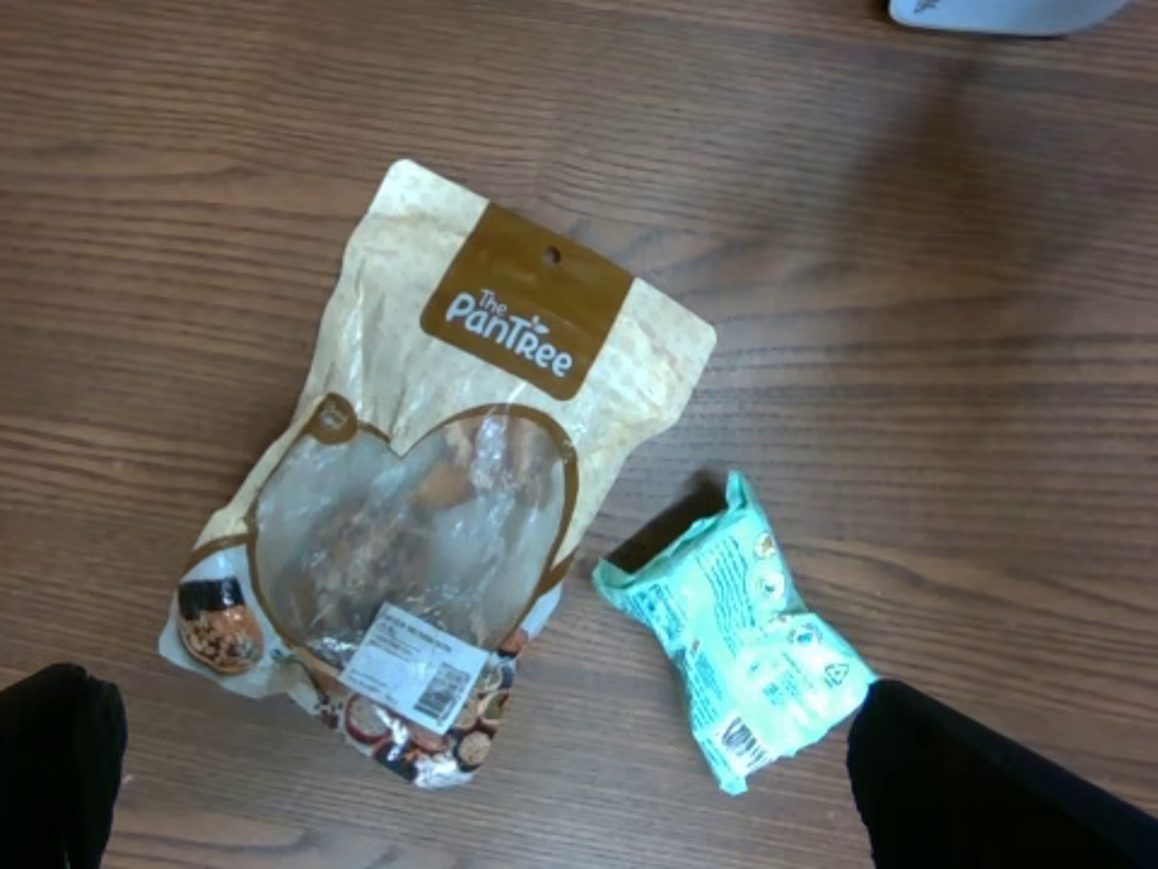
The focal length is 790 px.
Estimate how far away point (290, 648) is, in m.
0.309
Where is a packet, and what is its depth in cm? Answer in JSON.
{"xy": [510, 360], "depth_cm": 30.7}
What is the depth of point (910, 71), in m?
0.331
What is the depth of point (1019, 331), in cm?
33.2
